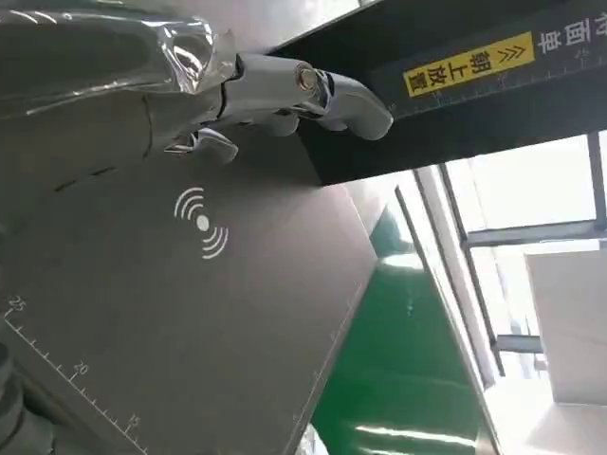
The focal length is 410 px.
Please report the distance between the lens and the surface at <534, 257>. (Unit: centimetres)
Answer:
Somewhere near 282.6cm.
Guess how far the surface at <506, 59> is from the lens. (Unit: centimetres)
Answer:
About 30.1cm from the camera.
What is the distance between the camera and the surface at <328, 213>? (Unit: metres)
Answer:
About 0.474m.
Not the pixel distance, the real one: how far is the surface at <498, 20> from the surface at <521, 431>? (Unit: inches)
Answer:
Just about 152.6in.
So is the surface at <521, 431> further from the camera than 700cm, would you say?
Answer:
No
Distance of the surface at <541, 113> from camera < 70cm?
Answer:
Yes
